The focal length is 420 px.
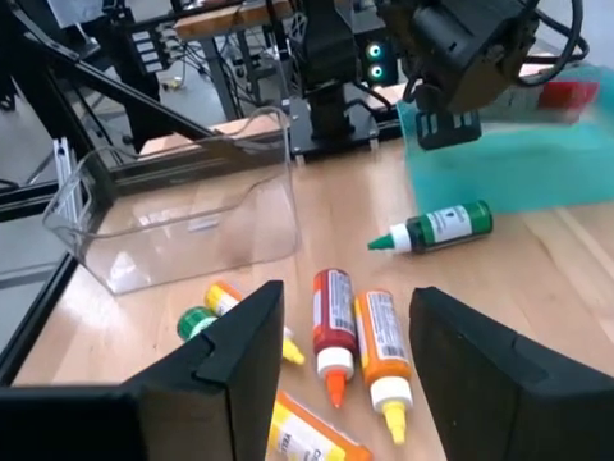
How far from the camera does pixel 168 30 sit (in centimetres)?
176.2

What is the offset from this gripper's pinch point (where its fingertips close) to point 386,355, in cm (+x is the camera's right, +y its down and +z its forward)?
(4.6, 7.2, 18.9)

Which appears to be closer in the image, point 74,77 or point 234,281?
point 234,281

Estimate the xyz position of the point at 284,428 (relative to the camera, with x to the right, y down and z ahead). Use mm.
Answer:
(-15, 130, 273)

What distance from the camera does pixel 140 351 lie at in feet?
1.293

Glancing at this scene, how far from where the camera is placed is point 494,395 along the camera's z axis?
66 mm

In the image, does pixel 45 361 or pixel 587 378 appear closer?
pixel 587 378

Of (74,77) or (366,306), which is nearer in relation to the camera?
(366,306)

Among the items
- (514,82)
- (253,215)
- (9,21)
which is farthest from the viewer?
(9,21)

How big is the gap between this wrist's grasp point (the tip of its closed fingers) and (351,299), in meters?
0.256

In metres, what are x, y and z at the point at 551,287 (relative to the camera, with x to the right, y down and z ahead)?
(0.209, 0.048, 0.349)

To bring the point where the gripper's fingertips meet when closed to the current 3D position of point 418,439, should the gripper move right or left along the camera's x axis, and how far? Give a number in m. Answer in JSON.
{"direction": "right", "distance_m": 0.064}

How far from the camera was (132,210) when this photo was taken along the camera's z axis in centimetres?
60.4

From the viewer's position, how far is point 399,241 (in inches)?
15.75

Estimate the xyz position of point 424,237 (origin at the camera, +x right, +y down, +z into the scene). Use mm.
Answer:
(112, 7, 395)

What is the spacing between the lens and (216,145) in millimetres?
610

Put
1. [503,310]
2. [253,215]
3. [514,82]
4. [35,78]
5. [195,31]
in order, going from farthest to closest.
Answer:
[195,31] > [35,78] > [253,215] > [503,310] > [514,82]

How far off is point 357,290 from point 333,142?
0.860 ft

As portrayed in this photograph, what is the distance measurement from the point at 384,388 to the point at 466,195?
0.224 m

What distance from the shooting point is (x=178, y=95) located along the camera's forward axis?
10.281 ft

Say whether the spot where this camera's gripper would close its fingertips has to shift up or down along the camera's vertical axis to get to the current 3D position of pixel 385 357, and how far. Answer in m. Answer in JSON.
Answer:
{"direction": "down", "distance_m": 0.073}

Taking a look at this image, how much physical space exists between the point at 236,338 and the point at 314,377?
281mm

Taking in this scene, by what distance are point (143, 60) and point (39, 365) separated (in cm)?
173.4

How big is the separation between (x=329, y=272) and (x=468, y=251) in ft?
0.466

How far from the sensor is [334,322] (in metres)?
0.329

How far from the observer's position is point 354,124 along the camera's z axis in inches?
23.90

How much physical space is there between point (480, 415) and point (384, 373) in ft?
0.759
